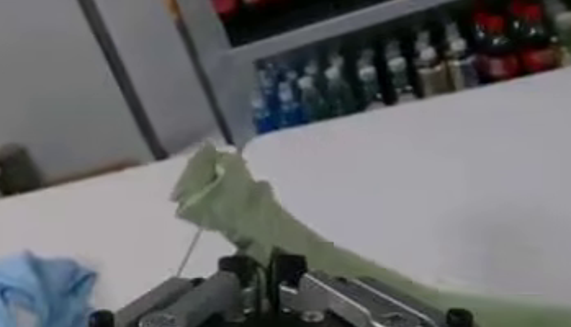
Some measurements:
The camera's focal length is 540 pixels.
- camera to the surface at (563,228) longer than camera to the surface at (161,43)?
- no
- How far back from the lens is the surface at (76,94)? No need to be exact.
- about 2.2 meters
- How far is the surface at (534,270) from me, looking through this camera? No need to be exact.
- about 0.4 meters
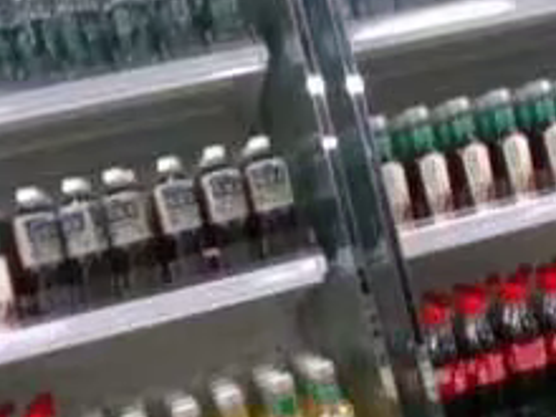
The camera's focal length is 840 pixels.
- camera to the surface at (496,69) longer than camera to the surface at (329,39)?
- yes
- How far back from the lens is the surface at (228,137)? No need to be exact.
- about 1.6 meters
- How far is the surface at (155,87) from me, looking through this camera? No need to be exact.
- about 1.3 meters
